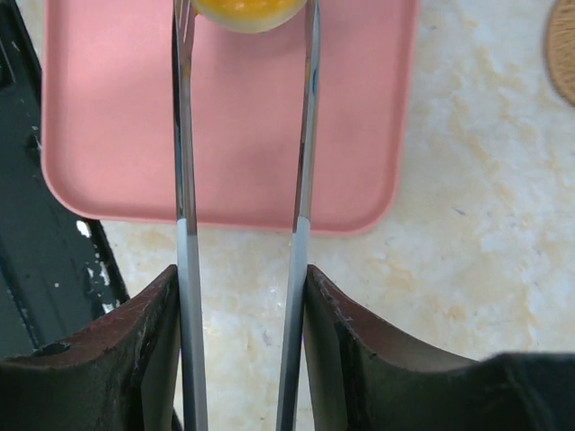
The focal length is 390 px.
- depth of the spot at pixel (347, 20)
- about 9.7 in
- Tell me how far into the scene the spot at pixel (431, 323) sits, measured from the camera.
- about 11.1 in
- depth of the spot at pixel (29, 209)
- about 9.3 in
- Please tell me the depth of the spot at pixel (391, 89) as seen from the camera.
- about 10.0 in
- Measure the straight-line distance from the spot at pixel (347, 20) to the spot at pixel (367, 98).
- about 2.0 in
